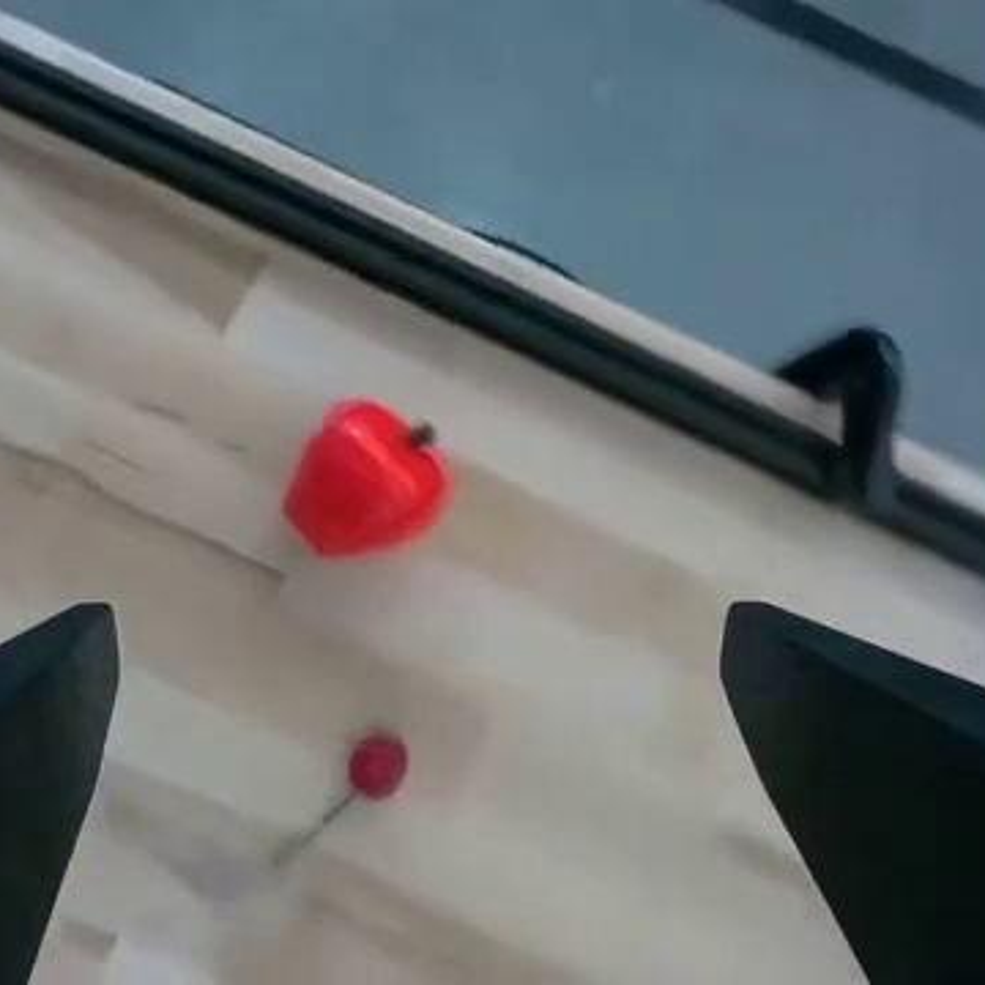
The camera is separated from the stemmed cherry located at x=370, y=767 by 327mm.
The real width of the red fruit located at x=368, y=480 is roughly 55mm.
Looking through the camera, the red fruit located at x=368, y=480 is about 317mm away.
The straight-line distance between the red fruit located at x=368, y=480 and the stemmed cherry located at x=370, y=767 is 106mm.
